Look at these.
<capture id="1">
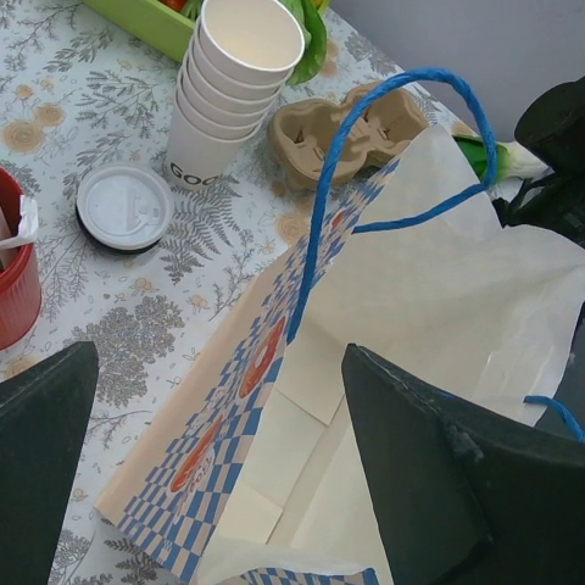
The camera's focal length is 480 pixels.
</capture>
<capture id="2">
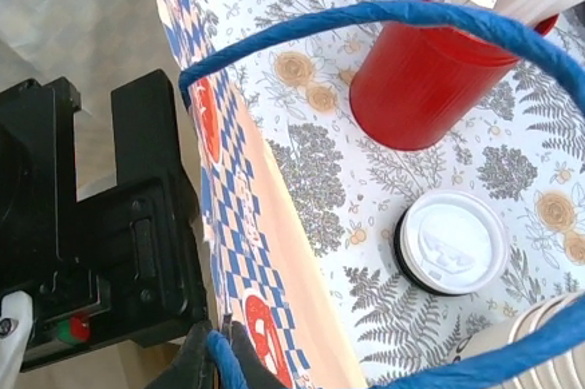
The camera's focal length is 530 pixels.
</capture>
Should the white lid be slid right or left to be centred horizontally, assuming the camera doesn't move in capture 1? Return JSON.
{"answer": "right"}

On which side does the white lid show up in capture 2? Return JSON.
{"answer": "right"}

